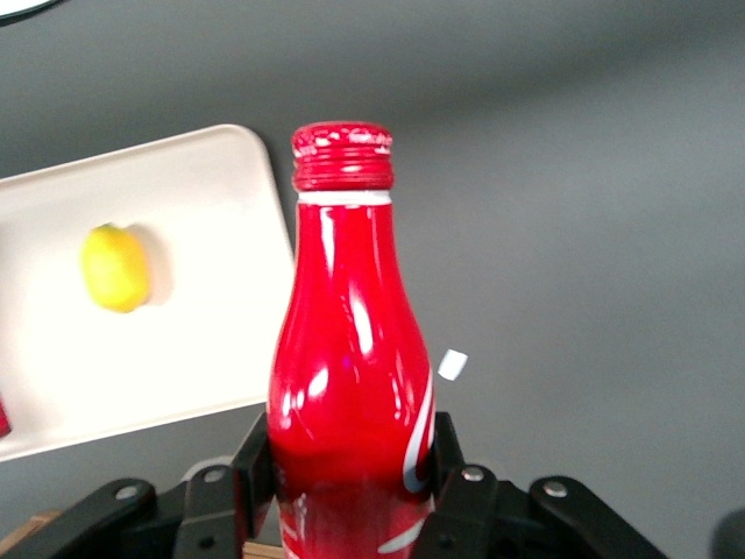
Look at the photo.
- Viewing this image upside down (turned, not mirrored), which side of the lemon is the bottle at (x=350, y=404) on, right or left?
- left
- Suppose a straight sweep across the picture passes the bottle at (x=350, y=404) and then the lemon. Does it end on the right or left side?
- left
- If the photo is cropped starting at the lower edge, would the bottle at (x=350, y=404) be removed before the lemon?
- yes
- With pixel rows counted downward from the top edge, which has the larger row number, the bottle at (x=350, y=404) or the lemon?
- the bottle
